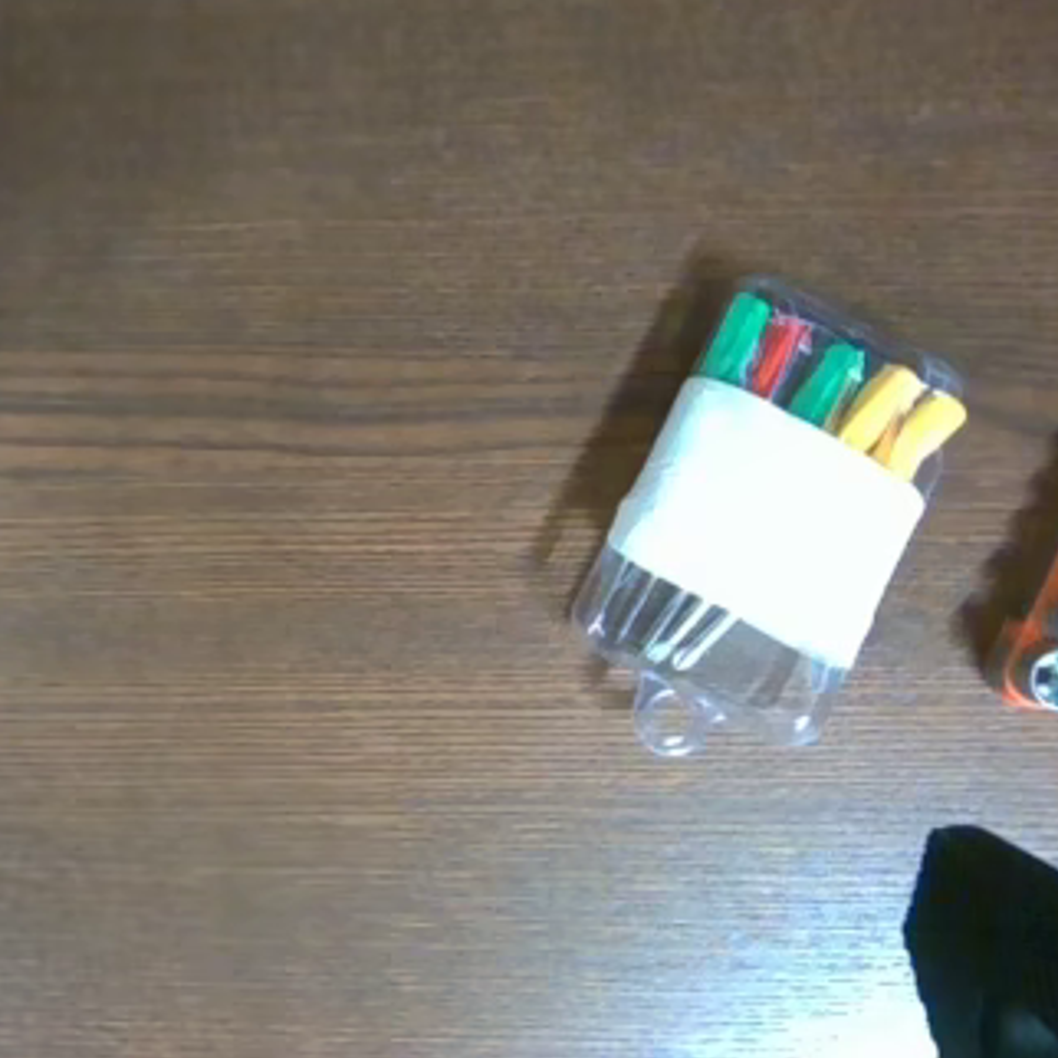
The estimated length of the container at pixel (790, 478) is 13.3 cm.
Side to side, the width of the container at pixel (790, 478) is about 6.9 cm.
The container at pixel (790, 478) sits 27.7 cm from the camera.
